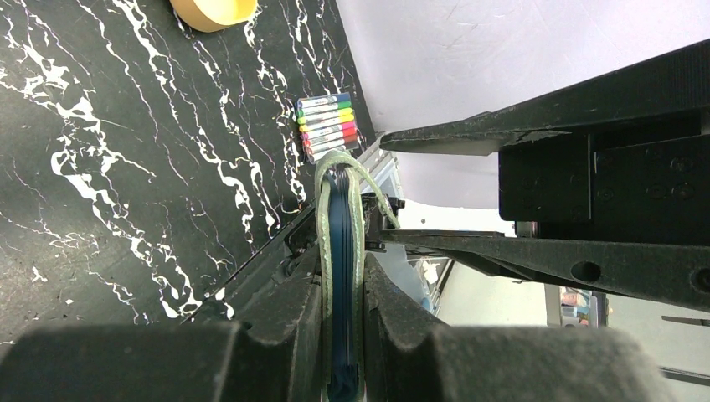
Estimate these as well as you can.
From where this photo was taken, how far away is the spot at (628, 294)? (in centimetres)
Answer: 13.0 cm.
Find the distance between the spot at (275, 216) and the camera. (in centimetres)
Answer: 53.6 cm.
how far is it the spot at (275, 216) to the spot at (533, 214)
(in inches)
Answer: 16.1 in.
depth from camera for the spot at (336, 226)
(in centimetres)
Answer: 10.7 cm.
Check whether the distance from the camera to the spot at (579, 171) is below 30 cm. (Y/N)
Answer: Y.
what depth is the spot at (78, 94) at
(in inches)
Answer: 12.9 in.
